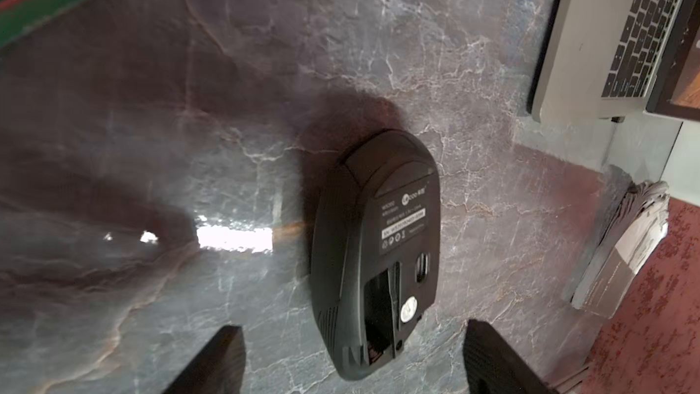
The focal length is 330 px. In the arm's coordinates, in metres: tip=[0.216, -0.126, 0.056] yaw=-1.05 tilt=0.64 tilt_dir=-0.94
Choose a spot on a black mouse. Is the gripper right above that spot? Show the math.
Black mouse: at (377, 252)
Where the gripper would land: (284, 250)
Gap right in the image ≈ 0.022 m
Gap up in the image ≈ 0.008 m
Image right, in the arm's axes = (cos(yaw), sin(yaw)) = (cos(-1.05), sin(-1.05)) = (0.498, -0.867)
Image up, in the arm's axes = (-sin(yaw), cos(yaw)) = (0.867, 0.498)
Move = gap right × image right + gap up × image up = 0.022 × (0.498, -0.867) + 0.008 × (0.867, 0.498) = (0.018, -0.015) m
New position = tip + move = (0.216, -0.126) + (0.018, -0.015) = (0.234, -0.141) m
Length of the move = √(0.018² + (-0.015)²) = 0.023 m
Lined up (within 0.02 m)? 0.023 ≥ 0.02, so no
